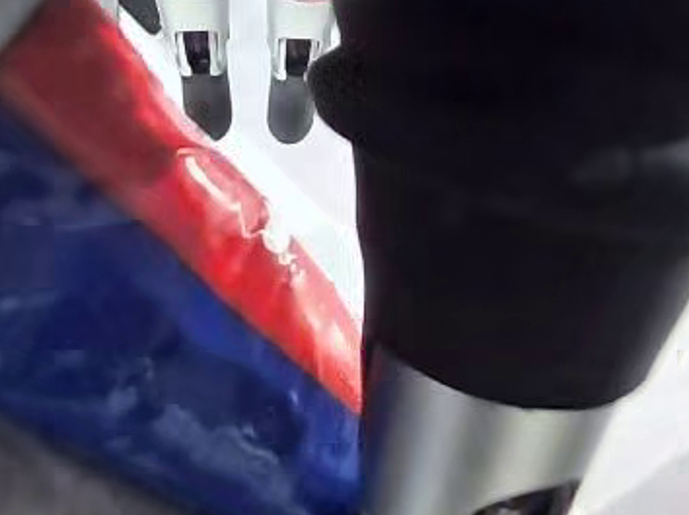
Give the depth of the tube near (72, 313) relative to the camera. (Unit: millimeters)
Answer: The tube near (72, 313) sits about 85 millimeters away.
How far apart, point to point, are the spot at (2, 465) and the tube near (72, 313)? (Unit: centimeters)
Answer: They're about 2.3 centimeters apart.
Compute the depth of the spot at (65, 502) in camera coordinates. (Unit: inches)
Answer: Around 3.5 inches.
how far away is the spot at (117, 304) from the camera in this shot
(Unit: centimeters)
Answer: Roughly 8.6 centimeters.
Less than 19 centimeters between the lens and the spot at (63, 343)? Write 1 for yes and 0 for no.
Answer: 1
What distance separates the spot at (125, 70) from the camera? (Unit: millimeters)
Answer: Depth: 79 millimeters.
